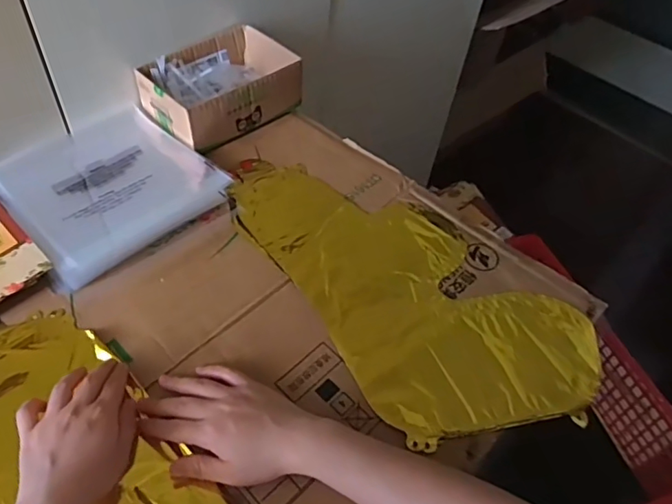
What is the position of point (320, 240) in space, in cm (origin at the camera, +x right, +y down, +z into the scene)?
(-1.8, -1.2, 60.2)

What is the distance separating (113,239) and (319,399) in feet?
0.911

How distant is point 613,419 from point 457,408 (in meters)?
0.562

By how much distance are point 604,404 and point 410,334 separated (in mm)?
565

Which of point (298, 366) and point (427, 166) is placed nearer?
point (298, 366)

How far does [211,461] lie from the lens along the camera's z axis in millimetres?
436

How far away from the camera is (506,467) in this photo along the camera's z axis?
0.887m

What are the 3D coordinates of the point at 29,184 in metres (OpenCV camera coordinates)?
(-0.359, -0.079, 0.609)

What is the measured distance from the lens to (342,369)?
523 mm

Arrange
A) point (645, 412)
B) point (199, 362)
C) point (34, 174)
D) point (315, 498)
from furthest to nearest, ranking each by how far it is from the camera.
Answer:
point (645, 412), point (34, 174), point (199, 362), point (315, 498)

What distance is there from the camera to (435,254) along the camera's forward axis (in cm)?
61.9

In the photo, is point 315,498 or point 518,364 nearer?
point 315,498

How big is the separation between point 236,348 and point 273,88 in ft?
1.179

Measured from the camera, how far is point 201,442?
43.7 centimetres

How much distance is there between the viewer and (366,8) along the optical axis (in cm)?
149.2

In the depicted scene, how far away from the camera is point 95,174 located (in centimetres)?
63.4

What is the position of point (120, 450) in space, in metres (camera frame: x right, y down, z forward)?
(-0.173, 0.159, 0.420)

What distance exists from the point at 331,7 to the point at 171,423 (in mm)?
717

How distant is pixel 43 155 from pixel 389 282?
0.448 m

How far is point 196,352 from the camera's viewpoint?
0.514m

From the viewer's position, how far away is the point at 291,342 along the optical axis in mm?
531

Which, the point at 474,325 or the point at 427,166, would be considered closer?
the point at 474,325

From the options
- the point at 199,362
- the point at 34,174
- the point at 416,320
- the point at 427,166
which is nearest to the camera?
the point at 199,362
